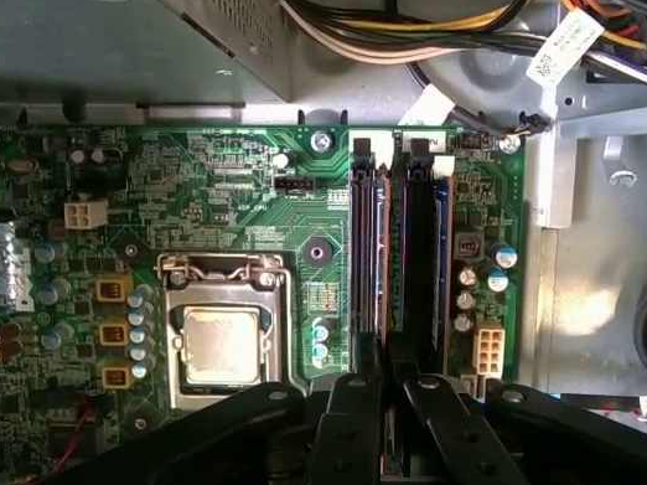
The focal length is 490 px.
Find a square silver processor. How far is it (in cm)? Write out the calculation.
Pixel: (220, 333)
Endpoints: (221, 307), (221, 385)
Size in the image = 385 − 307 = 78 px
True size ≈ 3.3 cm
Distance = focal length × true size / size in the image = 490 × 3.3 / 78 = 20.7 cm
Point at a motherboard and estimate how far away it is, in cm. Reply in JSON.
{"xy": [141, 273], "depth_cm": 19.8}
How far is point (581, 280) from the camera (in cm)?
21.1
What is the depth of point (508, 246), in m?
0.187
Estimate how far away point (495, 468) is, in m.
0.079
